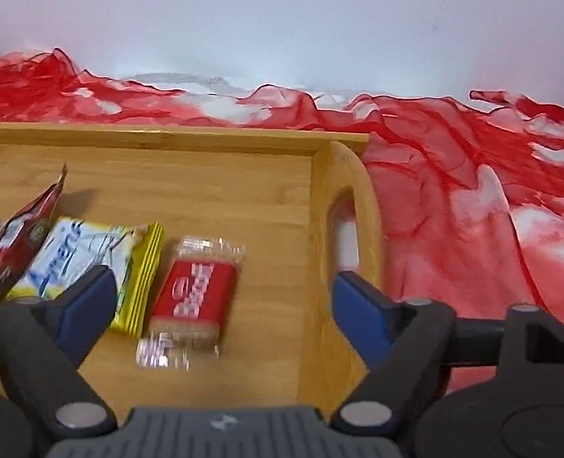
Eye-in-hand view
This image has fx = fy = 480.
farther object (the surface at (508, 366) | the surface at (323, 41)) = The surface at (323, 41)
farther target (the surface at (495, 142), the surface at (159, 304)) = The surface at (495, 142)
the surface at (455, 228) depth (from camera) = 12.2in
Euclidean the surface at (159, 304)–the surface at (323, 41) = 17.7in
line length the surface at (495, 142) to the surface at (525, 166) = 1.9in
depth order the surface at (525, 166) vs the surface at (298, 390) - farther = The surface at (525, 166)
